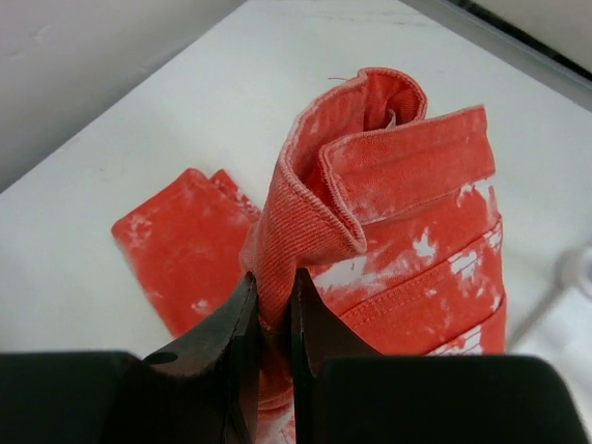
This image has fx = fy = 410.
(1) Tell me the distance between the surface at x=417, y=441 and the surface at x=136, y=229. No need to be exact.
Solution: Roughly 0.47 m.
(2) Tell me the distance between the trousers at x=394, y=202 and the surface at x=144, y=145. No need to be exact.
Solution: Roughly 0.43 m.
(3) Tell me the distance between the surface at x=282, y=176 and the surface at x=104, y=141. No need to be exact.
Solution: Roughly 0.49 m.
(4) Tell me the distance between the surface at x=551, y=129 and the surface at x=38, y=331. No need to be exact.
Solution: Roughly 0.62 m.
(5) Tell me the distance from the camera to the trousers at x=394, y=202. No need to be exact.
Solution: Roughly 0.17 m.
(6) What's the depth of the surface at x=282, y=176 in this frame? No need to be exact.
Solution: Roughly 0.12 m.
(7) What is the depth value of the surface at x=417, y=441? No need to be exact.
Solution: Roughly 0.03 m.
